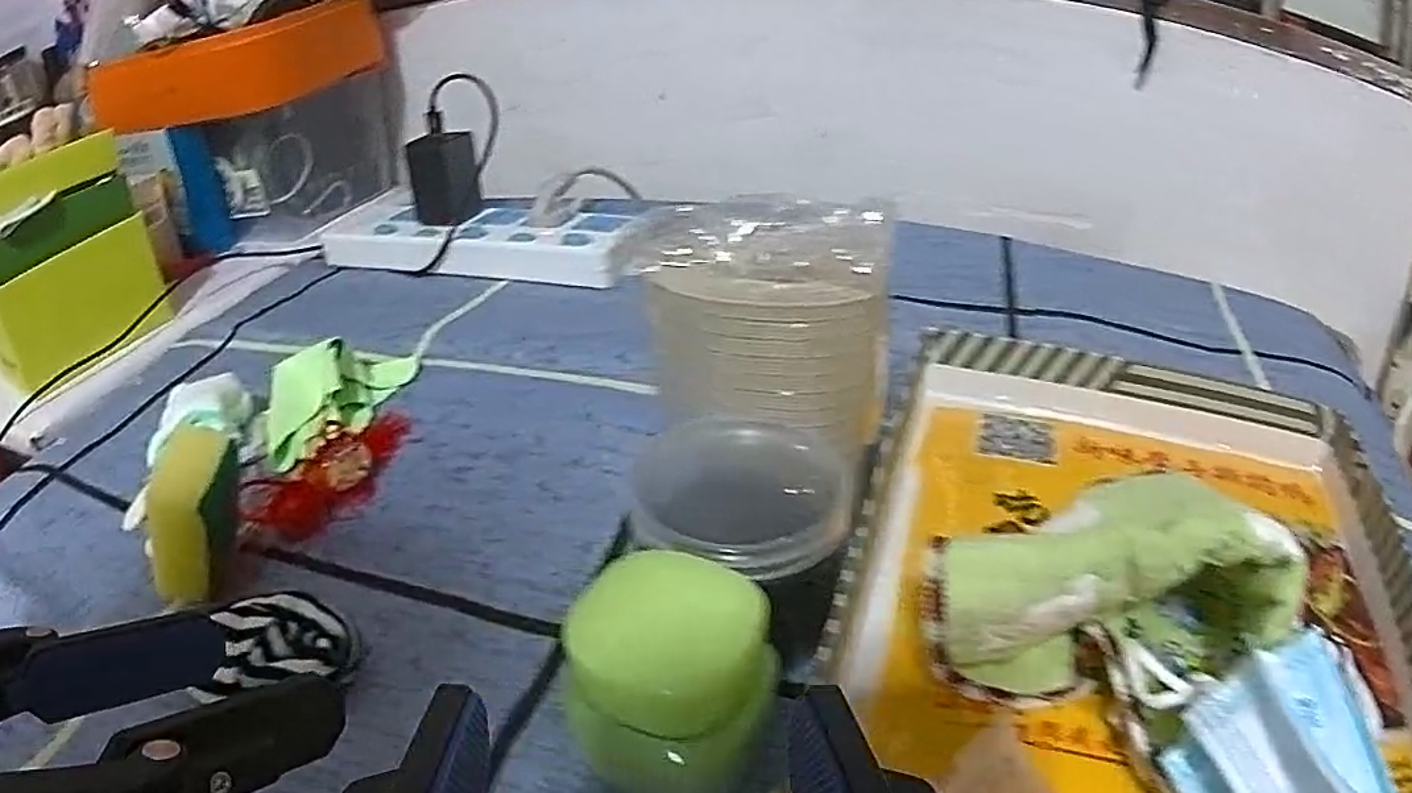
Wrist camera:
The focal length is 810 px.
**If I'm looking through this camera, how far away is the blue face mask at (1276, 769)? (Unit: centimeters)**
13.8

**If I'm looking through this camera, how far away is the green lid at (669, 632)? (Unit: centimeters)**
20.2

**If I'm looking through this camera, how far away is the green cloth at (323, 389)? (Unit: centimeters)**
39.7

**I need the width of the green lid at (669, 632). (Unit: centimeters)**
5.1

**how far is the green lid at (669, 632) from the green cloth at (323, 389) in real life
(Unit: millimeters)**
274

